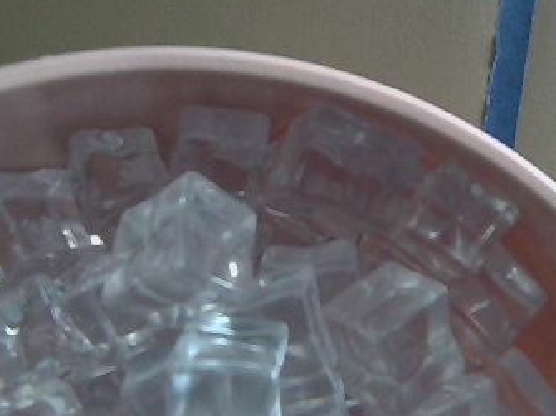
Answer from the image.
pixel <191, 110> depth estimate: 17.2 centimeters
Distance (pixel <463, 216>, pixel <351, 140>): 2.8 centimeters
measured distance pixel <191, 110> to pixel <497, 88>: 9.4 centimeters
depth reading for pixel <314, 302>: 16.6 centimeters
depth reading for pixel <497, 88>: 21.6 centimeters
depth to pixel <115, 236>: 17.9 centimeters
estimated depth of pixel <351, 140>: 15.2 centimeters
